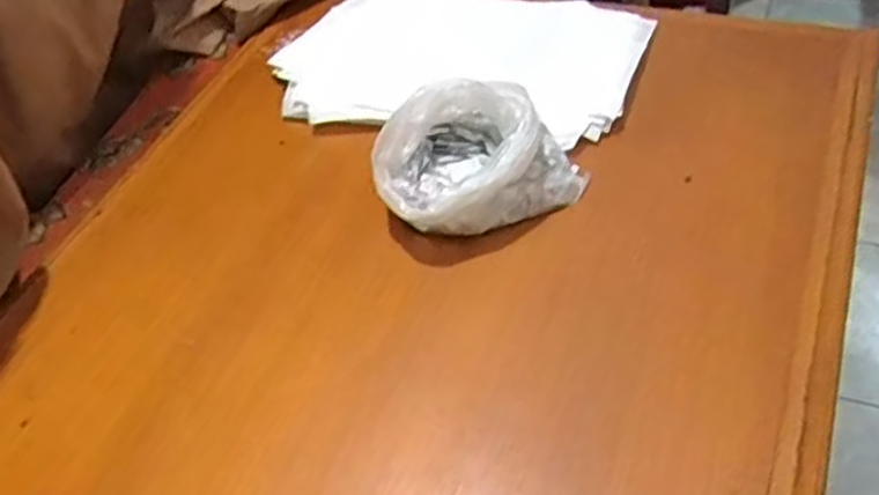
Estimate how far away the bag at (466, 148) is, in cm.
83.8
